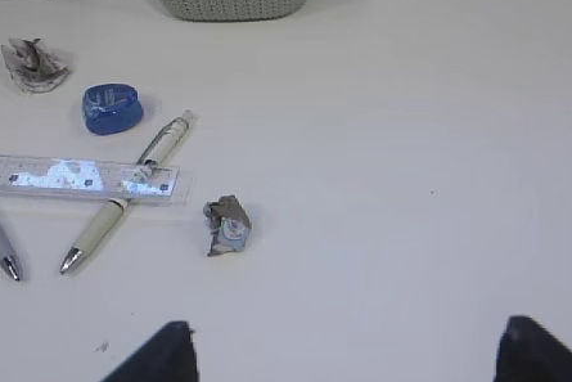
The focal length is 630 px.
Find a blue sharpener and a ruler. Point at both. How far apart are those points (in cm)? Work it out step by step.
Blue sharpener: pixel (111, 106), depth ≈ 45.2 cm
Ruler: pixel (80, 178), depth ≈ 41.7 cm
Gap across the image ≈ 5.3 cm
Depth gap = 45.2 - 41.7 = 3.5 cm
Distance = sqrt(gap across the image^2 + depth gap^2) = sqrt(5.3^2 + 3.5^2) = 6.4 cm
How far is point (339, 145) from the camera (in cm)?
45.3
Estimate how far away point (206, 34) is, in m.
0.533
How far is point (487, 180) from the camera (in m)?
0.432
